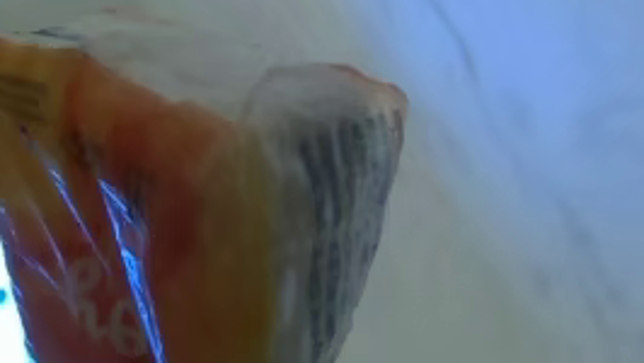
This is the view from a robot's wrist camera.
camera to point 100,131 distance pls
Answer in meters. Leave out the unit.
Answer:
0.077
For this photo, is point 630,165 or point 207,187 closer to the camera?
Answer:
point 207,187
Estimate how far from the lens point 100,279 is. Answer in meters. Leave out the unit.
Answer:
0.089
depth check: point 52,252 beyond point 529,127?
Answer:
no
